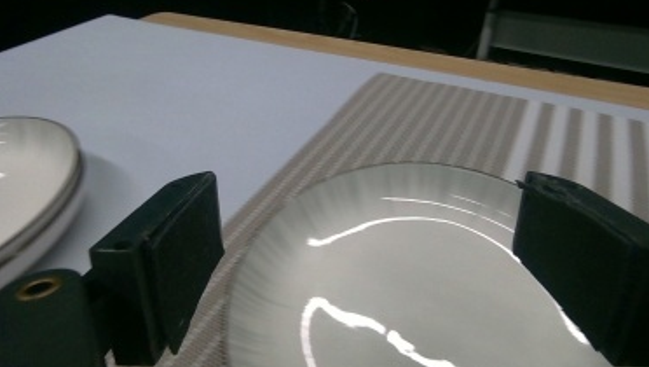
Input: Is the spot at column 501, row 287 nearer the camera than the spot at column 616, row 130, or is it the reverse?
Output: The spot at column 501, row 287.
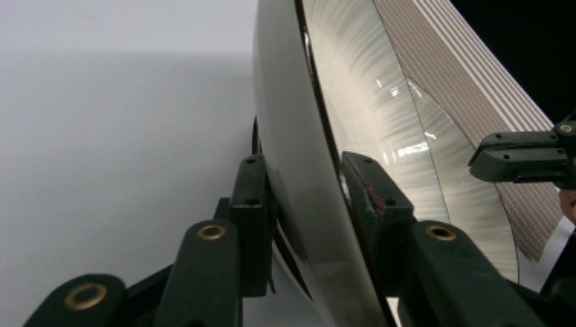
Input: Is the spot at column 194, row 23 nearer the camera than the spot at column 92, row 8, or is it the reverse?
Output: The spot at column 92, row 8.
